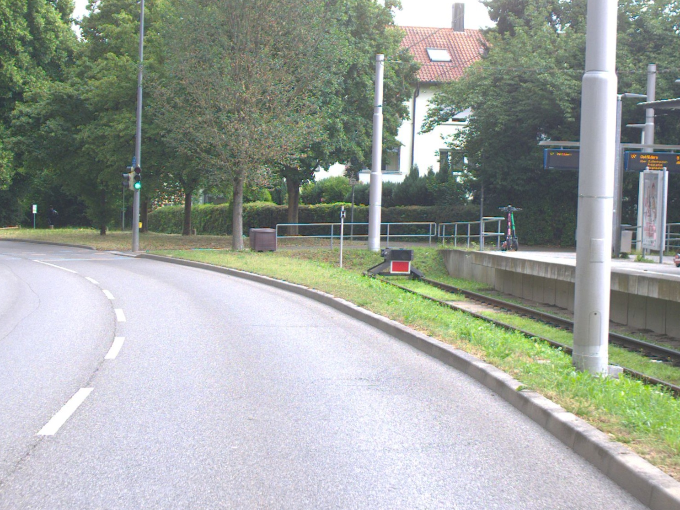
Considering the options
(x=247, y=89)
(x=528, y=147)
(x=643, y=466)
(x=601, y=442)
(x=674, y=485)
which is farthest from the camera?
(x=528, y=147)

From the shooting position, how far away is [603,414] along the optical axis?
11.5 meters

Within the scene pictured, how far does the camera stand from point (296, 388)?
46.0 feet

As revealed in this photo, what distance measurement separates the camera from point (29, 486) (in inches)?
350

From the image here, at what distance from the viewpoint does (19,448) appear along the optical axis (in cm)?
1030

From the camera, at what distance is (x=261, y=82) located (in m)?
49.4

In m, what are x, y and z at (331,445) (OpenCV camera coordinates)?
(-0.06, 1.27, 10.54)

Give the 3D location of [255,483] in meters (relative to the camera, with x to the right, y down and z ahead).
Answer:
(-0.49, 1.32, 9.08)

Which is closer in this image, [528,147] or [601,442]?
[601,442]

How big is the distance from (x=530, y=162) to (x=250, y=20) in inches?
589

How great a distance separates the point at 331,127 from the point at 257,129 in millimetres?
3827

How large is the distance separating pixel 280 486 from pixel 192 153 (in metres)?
51.1

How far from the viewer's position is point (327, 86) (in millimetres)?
49297

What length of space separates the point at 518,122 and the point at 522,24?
19.5 ft

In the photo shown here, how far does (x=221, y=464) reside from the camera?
979 cm

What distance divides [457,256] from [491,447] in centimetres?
4157

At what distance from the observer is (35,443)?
10.5m

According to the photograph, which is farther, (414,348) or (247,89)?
(247,89)

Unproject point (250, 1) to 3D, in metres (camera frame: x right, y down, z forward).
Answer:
(-2.80, -7.86, 48.71)

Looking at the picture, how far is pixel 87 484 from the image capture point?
8946mm

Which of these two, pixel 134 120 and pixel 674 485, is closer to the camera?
pixel 674 485

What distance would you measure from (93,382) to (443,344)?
15.1 feet

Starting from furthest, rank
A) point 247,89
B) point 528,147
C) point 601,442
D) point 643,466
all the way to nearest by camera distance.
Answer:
1. point 528,147
2. point 247,89
3. point 601,442
4. point 643,466
